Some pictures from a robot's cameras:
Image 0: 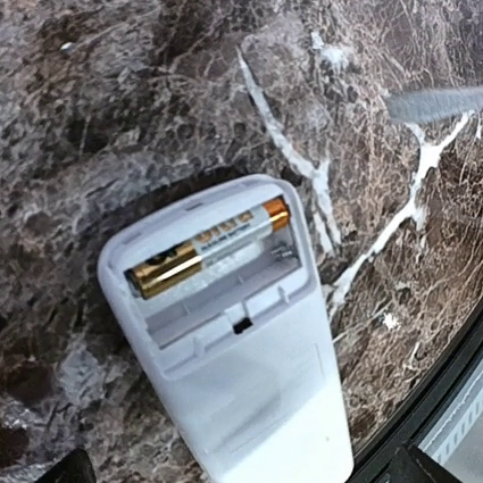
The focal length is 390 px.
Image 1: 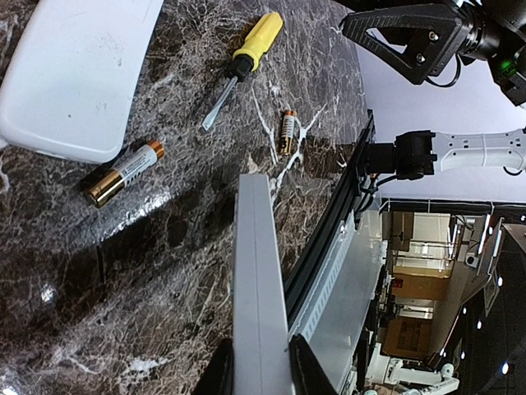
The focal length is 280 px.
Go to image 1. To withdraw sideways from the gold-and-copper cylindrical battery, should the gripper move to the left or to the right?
right

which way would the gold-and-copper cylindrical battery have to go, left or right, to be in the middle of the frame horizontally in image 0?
right

